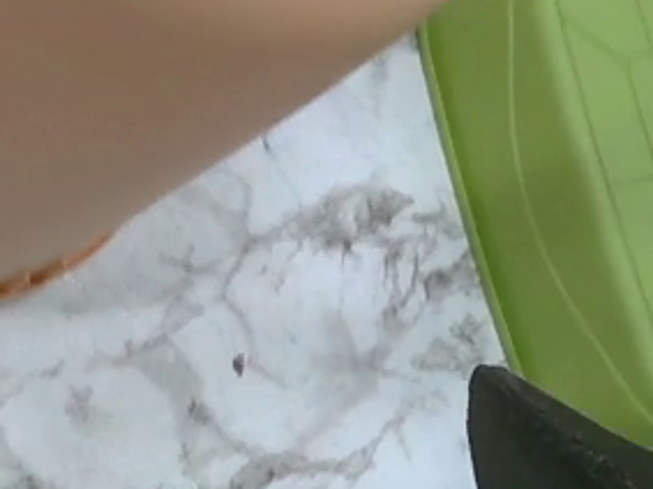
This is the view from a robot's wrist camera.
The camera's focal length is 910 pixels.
Is point (423, 480) more than 13 inches from where the picture was taken? Yes or no?
=> Yes.
Could you estimate how far point (169, 91) is from the camera? (in inches) Just the number.
=> 7.9
whether point (460, 164) is farther from the viewer than point (227, 374)
Yes or no?
=> Yes.
Checking: how far is point (619, 372) from my camera right now? (in inches) Just the number.
=> 21.4
Which one's nearer, point (624, 427) or point (508, 464)?
=> point (508, 464)
Can you estimate how far point (423, 480) is from point (169, 91)? (in inches) Just the number.
=> 13.9
